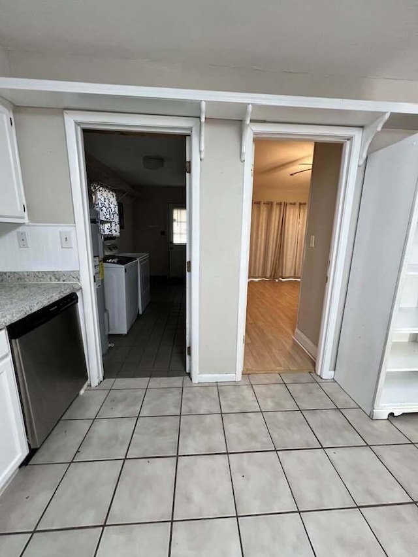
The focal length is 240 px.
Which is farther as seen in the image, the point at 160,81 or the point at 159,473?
the point at 160,81

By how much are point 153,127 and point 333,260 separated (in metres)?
1.72

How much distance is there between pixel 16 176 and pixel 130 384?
175cm

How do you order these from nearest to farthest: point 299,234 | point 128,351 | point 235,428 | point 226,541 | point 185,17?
point 226,541
point 185,17
point 235,428
point 128,351
point 299,234

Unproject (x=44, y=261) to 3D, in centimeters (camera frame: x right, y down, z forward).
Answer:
(-122, -13, 176)

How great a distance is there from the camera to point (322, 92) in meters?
1.69

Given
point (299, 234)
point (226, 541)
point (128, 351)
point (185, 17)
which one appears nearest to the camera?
point (226, 541)

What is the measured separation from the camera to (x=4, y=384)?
115cm

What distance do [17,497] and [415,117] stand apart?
10.8 ft

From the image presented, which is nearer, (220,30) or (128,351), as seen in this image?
(220,30)

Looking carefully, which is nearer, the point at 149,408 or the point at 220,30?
the point at 220,30

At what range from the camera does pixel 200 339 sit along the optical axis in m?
2.02

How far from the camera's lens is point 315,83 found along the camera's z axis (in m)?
1.68

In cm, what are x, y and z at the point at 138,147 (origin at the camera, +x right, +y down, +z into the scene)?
(-94, -175, 317)

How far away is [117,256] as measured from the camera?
12.0 feet

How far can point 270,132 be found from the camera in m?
1.71

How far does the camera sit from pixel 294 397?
6.22 ft

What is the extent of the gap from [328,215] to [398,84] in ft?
3.24

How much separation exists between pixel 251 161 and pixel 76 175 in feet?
4.14

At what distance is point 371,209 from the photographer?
174 cm

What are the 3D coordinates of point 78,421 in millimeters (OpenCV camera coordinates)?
(-892, 979, 1626)

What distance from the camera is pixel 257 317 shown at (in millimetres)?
3627

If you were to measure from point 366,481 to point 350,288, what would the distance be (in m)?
1.26
